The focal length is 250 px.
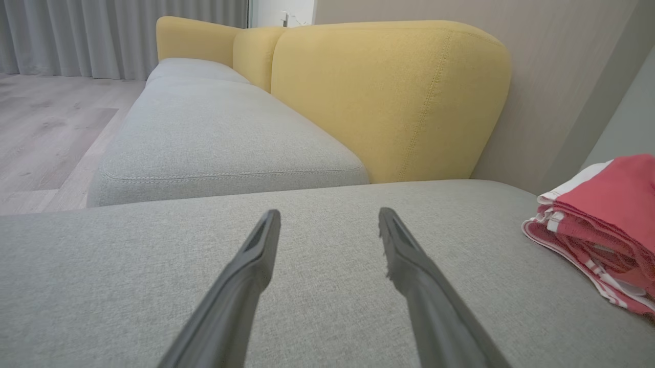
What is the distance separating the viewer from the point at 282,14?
2.003m

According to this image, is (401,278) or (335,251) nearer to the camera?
(401,278)

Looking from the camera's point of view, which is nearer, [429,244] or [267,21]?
[429,244]

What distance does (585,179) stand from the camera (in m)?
0.292

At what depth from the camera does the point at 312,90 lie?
0.954 m

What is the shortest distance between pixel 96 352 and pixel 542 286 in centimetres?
36.5

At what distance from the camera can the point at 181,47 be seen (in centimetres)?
218.7

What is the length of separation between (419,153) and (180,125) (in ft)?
1.795

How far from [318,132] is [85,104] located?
209.2 centimetres

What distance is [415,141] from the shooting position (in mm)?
581

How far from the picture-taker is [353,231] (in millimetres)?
277

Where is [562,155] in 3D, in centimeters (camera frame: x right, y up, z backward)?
(57.3, 9.5, -58.8)

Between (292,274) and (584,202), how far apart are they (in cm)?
33.5

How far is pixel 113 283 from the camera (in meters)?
0.176

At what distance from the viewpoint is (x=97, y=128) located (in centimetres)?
140.1

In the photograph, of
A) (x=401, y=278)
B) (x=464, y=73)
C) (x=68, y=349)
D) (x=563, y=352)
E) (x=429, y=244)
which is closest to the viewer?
(x=401, y=278)

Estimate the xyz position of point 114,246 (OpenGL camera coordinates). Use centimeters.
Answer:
(-18.3, -4.5, -20.9)
